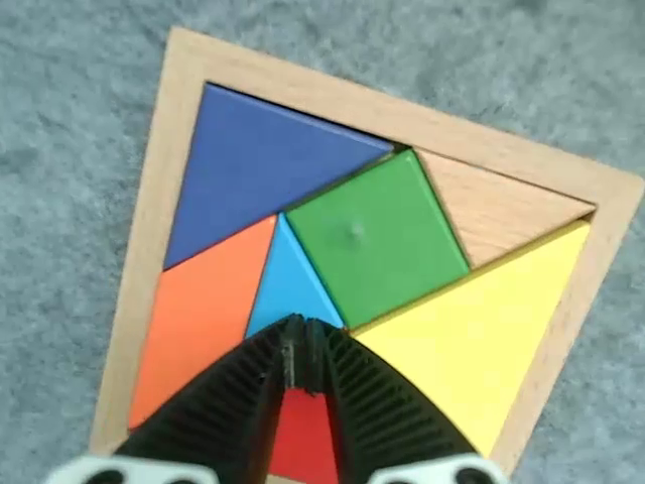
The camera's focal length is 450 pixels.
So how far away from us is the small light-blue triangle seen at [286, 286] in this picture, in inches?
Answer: About 4.6in.
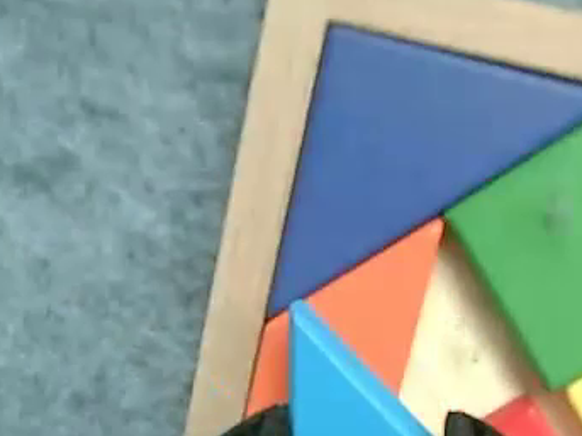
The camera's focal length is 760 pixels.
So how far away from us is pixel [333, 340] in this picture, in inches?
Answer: About 4.9in.
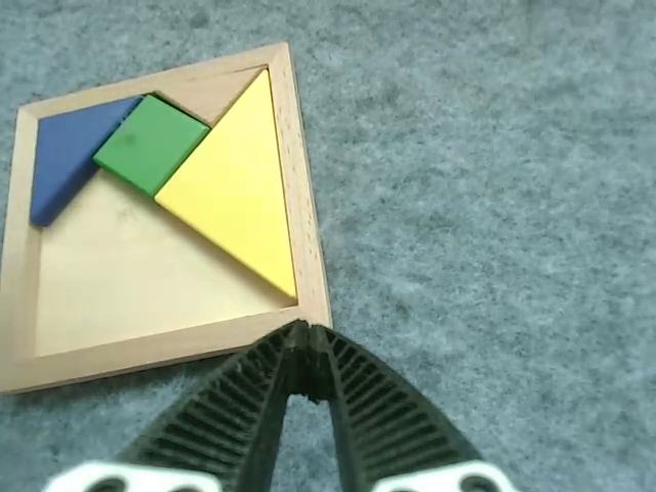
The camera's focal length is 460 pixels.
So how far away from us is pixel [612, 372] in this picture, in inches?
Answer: About 5.5in.
